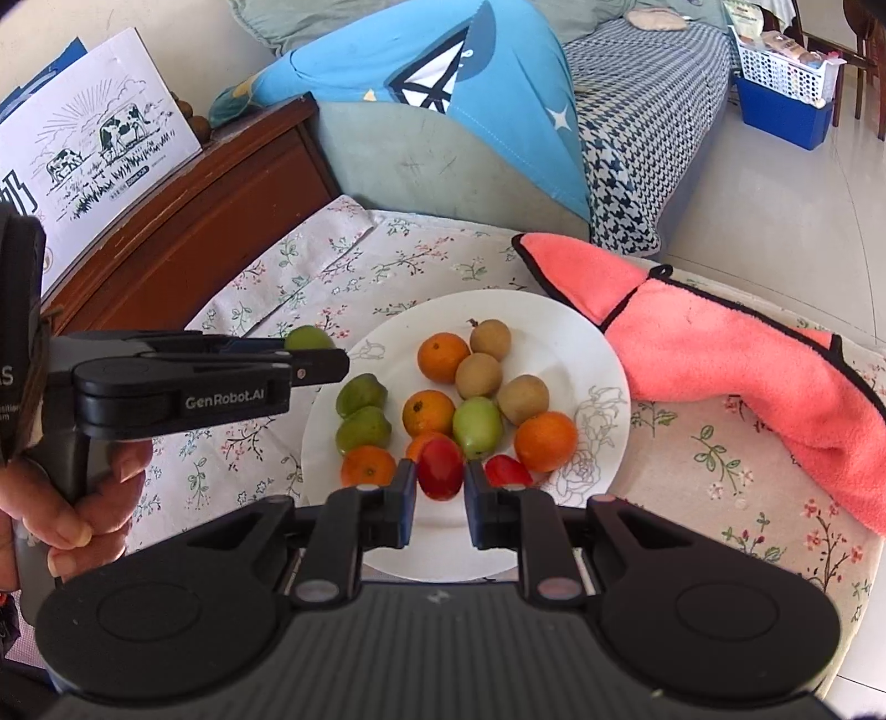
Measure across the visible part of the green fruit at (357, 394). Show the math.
Physical span: about 3.4 cm
Opposite edges: (336, 400), (386, 388)
Span in pixels = sqrt((386 - 336)^2 + (400 - 388)^2) = 51 px
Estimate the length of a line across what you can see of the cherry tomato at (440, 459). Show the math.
Physical span: about 2.1 cm
Opposite edges: (440, 437), (440, 500)
Span in pixels = 500 - 437 = 63 px
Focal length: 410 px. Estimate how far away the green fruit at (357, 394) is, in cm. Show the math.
Depth = focal length * physical span / span in pixels = 410 * 3.4 / 51 = 27.3 cm
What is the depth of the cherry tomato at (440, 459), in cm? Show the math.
Depth = focal length * physical span / span in pixels = 410 * 2.1 / 63 = 13.7 cm
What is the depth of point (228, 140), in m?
0.35
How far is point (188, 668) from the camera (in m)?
0.03
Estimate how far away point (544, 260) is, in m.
0.29
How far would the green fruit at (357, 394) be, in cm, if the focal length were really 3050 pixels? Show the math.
Depth = focal length * physical span / span in pixels = 3050 * 3.4 / 51 = 203.3 cm
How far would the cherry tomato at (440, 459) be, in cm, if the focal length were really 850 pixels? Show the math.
Depth = focal length * physical span / span in pixels = 850 * 2.1 / 63 = 28.3 cm
